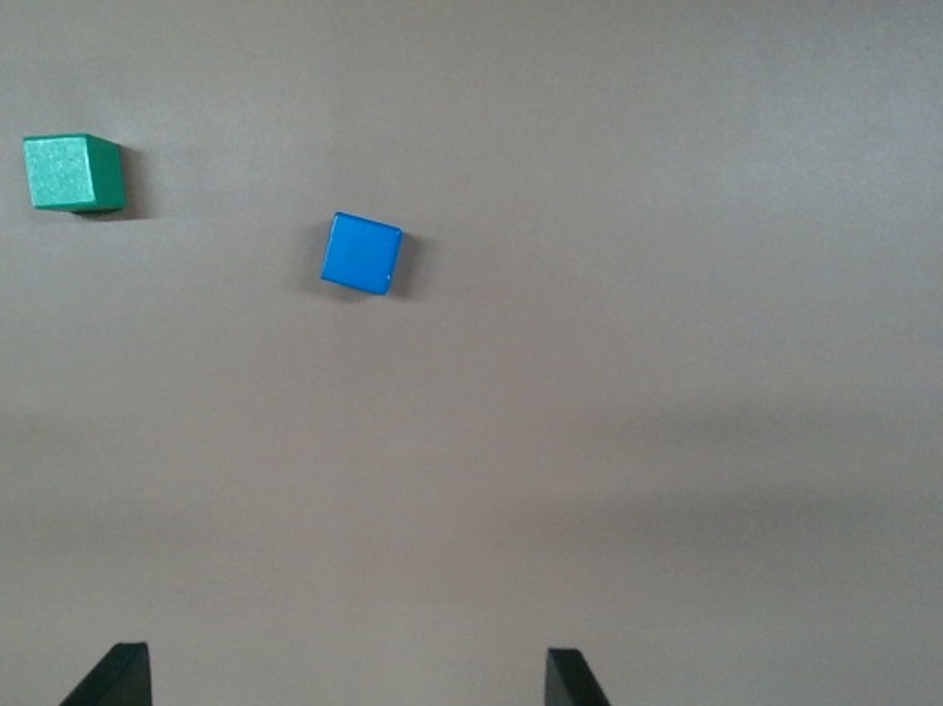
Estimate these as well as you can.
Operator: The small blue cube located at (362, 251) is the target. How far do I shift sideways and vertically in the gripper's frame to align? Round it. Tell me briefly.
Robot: Move 1 cm to the left and 14 cm up.
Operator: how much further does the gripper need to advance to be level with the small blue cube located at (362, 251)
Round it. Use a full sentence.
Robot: Moving straight along its axis, the tool tip reaches the level of the small blue cube located at (362, 251) after 34 cm.
